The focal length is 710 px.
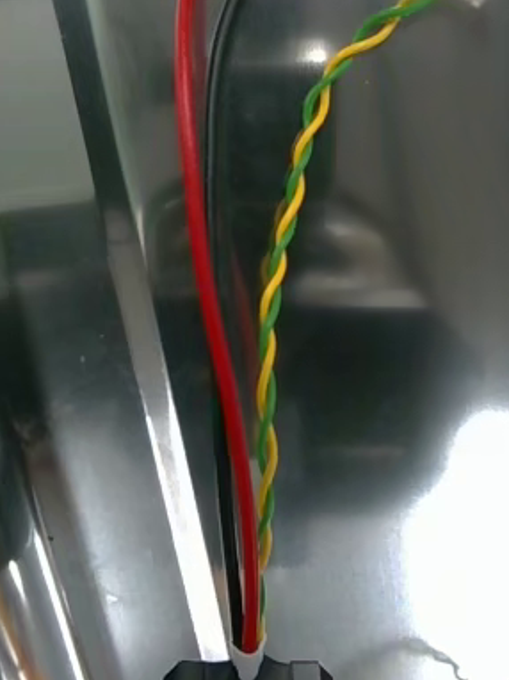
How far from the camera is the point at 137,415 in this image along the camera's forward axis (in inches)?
4.49

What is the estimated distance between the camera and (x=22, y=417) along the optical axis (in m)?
0.114

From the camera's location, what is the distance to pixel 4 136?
0.100m

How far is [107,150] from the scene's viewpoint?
0.101 meters

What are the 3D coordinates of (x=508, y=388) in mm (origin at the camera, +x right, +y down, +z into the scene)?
(40, 8, 111)

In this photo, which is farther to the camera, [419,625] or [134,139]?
[419,625]

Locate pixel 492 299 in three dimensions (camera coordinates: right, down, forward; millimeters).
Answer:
(36, -6, 106)

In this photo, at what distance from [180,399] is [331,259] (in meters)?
0.033

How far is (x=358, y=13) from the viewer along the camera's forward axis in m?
0.095

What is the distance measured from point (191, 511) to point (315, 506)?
21mm

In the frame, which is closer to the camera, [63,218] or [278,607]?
[63,218]

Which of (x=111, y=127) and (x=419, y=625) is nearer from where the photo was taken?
(x=111, y=127)

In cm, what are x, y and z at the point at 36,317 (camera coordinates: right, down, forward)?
(-3.4, -0.3, 10.9)

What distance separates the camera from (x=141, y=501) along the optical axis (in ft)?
0.390

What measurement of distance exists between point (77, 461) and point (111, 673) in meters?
0.044

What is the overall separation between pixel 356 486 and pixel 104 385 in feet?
0.147

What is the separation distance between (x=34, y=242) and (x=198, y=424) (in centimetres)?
3.8

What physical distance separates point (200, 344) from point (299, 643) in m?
0.060

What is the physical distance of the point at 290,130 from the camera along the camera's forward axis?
0.100m

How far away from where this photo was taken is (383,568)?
12.2 cm

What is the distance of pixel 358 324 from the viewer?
0.108 m
